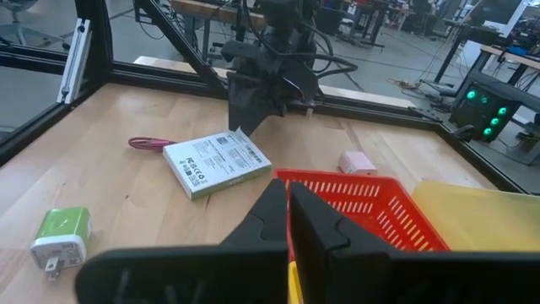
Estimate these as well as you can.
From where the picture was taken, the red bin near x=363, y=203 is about 33.4 cm away.
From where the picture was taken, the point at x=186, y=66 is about 63.7 cm away.
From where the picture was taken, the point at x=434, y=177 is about 46.5 cm away.
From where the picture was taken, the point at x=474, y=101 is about 300.1 cm away.
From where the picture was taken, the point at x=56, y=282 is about 21.4 cm away.
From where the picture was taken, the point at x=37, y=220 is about 25.5 cm away.
